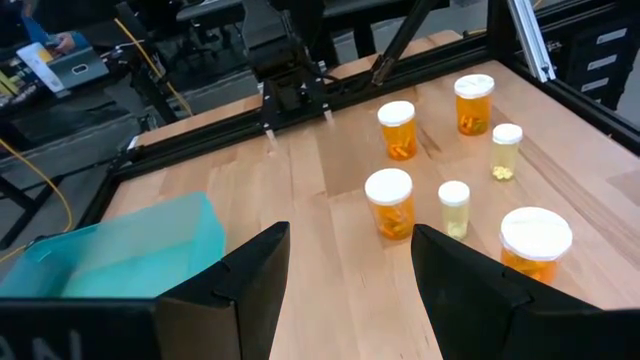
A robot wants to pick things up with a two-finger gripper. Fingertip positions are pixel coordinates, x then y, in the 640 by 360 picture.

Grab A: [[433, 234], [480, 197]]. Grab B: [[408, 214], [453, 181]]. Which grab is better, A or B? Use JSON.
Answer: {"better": "A", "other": "slips"}

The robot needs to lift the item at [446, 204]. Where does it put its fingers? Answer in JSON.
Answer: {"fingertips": [[428, 212], [480, 213]]}

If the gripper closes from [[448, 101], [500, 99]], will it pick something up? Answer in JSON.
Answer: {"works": true}

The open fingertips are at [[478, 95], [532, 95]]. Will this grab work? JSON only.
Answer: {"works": false, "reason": "finger_hits_object"}

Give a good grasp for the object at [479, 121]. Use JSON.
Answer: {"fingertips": [[446, 106], [501, 102]]}

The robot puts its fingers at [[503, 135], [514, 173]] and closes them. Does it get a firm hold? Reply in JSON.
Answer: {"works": true}

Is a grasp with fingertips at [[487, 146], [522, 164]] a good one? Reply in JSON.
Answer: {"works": true}

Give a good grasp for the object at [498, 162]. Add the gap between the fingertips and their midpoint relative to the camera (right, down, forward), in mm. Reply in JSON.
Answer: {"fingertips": [[474, 153], [538, 156]], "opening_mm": 61, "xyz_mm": [195, -31, 345]}

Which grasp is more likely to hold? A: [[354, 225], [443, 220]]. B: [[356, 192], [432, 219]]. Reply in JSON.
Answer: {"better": "B", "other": "slips"}

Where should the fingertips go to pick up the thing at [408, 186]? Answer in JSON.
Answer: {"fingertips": [[360, 210], [425, 197]]}

